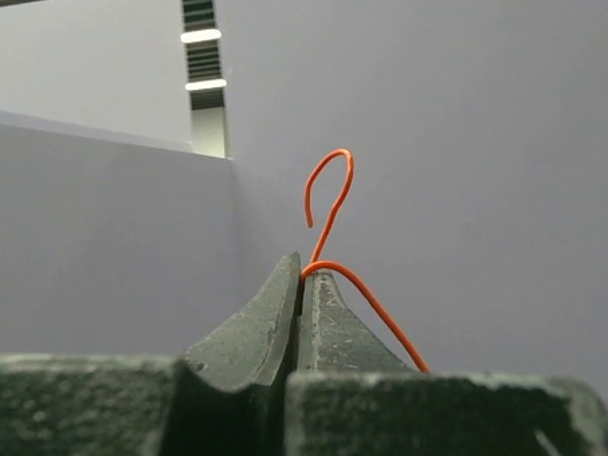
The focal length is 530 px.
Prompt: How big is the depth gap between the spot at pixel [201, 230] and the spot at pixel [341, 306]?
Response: 60.8 cm

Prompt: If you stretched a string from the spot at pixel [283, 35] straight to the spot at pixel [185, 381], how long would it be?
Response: 77.3 cm

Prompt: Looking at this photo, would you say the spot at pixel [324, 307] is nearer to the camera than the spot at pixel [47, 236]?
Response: Yes

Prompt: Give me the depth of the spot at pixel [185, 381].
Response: 3.9 cm

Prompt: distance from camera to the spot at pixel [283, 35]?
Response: 75.4 cm

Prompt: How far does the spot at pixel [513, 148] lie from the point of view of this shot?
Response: 66.6 cm

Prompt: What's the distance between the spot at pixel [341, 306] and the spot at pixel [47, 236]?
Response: 43.8 cm

